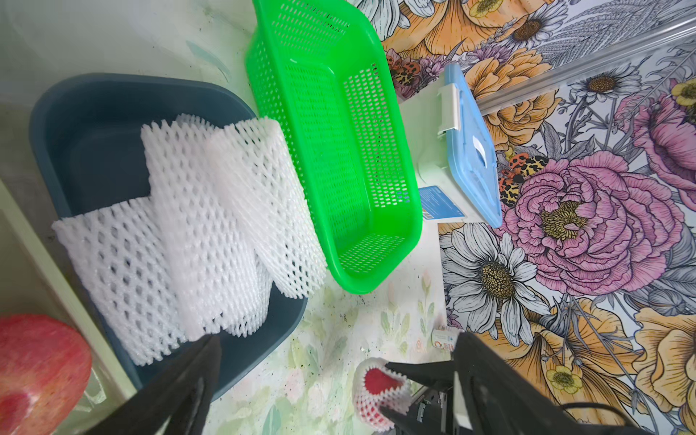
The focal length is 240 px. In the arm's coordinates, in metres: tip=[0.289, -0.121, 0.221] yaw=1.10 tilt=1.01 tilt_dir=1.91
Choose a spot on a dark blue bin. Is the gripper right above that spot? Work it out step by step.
Dark blue bin: at (90, 115)
Going straight down, the gripper lands at: (221, 309)
Offset right in the image ~ -0.081 m
Offset up in the image ~ 0.139 m
Image right, in the arm's axes = (cos(yaw), sin(yaw)) = (cos(1.10), sin(1.10)) = (0.454, 0.891)
Image up, in the arm's axes = (-sin(yaw), cos(yaw)) = (-0.891, 0.454)
Move = offset right * image right + offset up * image up = -0.081 * (0.454, 0.891) + 0.139 * (-0.891, 0.454) = (-0.161, -0.009) m
Target = tip + move = (0.289, -0.121) + (-0.161, -0.009) = (0.128, -0.130) m
Distance to move = sqrt((-0.161)**2 + (-0.009)**2) = 0.161 m
Lined up (within 0.02 m)? 0.161 >= 0.02, so no
